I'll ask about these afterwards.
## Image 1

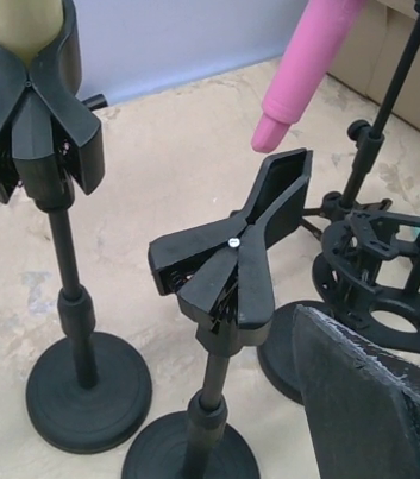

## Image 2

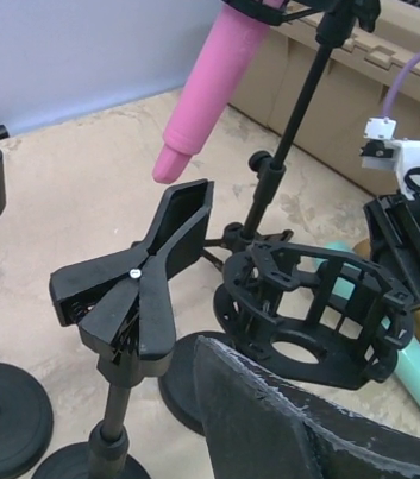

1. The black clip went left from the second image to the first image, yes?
no
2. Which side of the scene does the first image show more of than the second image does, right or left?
left
